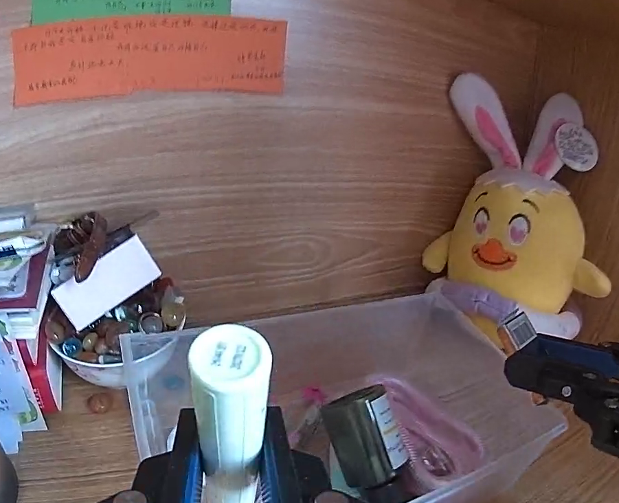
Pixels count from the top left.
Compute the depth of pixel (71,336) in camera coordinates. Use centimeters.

That's 25.4 centimeters.

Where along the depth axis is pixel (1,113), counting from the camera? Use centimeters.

Looks like 23.8 centimeters.

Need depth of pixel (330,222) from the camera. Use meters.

I'd estimate 0.412 meters.

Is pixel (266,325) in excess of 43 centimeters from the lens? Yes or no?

no

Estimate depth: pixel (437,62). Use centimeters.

The camera is 38.1 centimeters from pixel (437,62).

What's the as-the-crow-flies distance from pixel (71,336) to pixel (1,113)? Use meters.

Straight line: 0.177 meters.

